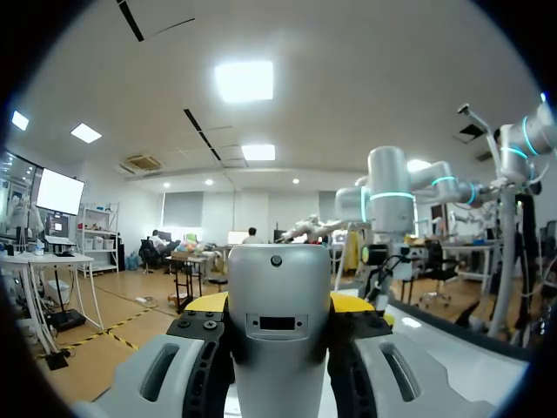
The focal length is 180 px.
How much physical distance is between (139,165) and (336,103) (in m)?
4.201

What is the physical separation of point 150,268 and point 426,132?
7035 millimetres

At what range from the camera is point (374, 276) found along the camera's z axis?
1.069ft

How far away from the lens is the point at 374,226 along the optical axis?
353mm

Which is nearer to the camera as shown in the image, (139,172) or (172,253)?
(172,253)

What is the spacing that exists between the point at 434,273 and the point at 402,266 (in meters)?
2.552

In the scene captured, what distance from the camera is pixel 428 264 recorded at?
80.90 inches

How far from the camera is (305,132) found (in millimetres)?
2748

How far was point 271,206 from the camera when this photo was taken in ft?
16.618

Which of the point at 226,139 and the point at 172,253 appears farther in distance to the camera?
the point at 226,139

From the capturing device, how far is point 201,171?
3.971m

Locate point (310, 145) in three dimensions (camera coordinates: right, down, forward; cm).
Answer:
(49.9, -127.7, 318.5)

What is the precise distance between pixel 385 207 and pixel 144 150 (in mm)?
3897

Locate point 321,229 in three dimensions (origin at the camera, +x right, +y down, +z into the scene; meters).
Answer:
(0.386, 0.139, 1.818)

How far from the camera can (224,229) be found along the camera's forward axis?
4.844 m

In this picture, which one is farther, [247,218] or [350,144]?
[247,218]

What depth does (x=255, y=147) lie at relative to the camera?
10.403 ft

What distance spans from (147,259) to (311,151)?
4.813 m

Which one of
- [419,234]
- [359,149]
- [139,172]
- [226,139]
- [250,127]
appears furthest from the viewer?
[419,234]

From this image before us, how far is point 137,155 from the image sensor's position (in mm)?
2783

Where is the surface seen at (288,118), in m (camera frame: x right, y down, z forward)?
(0.078, -1.384, 2.383)

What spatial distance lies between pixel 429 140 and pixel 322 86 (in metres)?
2.375

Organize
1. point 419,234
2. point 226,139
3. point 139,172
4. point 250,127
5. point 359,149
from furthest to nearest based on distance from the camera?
point 419,234
point 139,172
point 359,149
point 226,139
point 250,127
